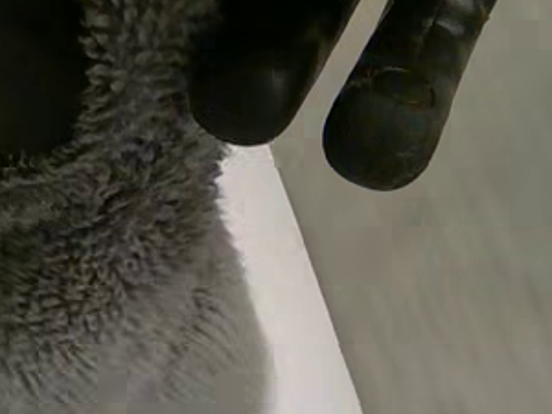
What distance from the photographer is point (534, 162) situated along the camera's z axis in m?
0.649

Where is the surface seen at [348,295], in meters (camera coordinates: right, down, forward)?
(0.064, 0.081, 0.689)

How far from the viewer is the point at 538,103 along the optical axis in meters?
0.656

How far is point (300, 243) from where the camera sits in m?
0.703

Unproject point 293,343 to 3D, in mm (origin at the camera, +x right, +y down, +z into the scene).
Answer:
(12, 110, 603)

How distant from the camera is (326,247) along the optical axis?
704 mm

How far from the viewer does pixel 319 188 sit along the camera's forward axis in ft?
2.358

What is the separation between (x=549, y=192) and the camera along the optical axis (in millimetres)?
640

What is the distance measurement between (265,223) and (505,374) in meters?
0.228

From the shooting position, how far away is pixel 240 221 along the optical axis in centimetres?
61.1

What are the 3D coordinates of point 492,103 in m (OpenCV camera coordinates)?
(0.185, -0.090, 0.671)

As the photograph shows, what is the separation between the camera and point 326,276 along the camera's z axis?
697 mm

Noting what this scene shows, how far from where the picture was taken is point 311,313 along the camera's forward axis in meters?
0.656

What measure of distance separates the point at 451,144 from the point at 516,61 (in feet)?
0.291
